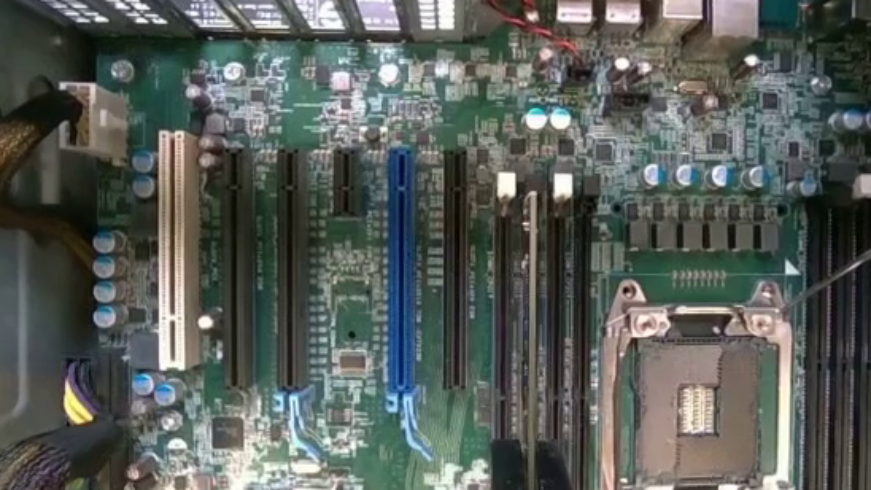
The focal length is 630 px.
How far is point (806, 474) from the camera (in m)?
0.25
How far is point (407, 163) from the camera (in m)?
0.23
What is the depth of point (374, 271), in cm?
24.0
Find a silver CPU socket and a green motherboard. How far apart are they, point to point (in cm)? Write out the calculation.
Silver CPU socket: pixel (696, 396), depth ≈ 24.5 cm
Green motherboard: pixel (353, 325), depth ≈ 24.1 cm
Difference in the image plane ≈ 13.7 cm
Depth difference = 24.5 - 24.1 = 0.4 cm
Distance = √(difference in the image plane² + depth difference²) = √(13.7² + 0.4²) = 13.7 cm
